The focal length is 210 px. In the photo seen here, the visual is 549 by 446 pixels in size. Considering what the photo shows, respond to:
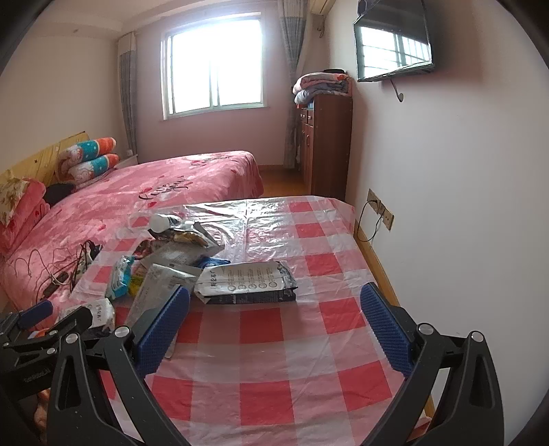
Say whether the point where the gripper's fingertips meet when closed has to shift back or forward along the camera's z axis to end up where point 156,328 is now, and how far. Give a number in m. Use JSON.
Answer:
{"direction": "back", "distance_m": 0.058}

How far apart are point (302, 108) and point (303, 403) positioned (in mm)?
2271

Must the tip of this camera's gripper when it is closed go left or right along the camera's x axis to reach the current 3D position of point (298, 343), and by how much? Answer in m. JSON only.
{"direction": "right", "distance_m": 0.026}

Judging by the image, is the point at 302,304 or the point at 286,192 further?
the point at 286,192

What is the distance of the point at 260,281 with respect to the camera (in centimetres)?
29.3

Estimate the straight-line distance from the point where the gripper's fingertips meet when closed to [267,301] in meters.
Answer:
0.179

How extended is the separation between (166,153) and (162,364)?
3035 mm

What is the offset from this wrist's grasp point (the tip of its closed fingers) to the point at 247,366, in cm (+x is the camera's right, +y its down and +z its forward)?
(-3.6, 13.2, 8.4)

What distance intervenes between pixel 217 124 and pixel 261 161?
2.557 feet

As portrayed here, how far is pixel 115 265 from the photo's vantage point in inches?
12.47

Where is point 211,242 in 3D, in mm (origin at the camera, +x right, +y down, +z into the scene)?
(-124, 29, 388)

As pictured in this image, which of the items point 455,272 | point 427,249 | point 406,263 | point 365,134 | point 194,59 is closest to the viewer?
point 455,272

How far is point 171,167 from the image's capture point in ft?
4.806

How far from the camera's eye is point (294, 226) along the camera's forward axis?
47.6cm

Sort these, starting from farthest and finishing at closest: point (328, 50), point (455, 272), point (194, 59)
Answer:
point (194, 59), point (328, 50), point (455, 272)

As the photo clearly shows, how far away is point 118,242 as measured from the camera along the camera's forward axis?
44.2 cm

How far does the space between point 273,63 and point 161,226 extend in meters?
2.609

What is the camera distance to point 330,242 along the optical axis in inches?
16.51

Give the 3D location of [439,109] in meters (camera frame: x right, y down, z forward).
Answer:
(0.579, -0.419, 0.494)

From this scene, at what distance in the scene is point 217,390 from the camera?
182 millimetres

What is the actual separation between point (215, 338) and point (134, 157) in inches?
118.11

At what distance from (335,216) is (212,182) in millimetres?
735

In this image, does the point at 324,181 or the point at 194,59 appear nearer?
the point at 324,181

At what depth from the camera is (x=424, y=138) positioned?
0.629 metres

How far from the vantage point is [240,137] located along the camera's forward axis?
255.4 cm

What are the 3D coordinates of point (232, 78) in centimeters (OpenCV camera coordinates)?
(-57.3, -192.6, 220.4)

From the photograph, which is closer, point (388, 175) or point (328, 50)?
point (388, 175)
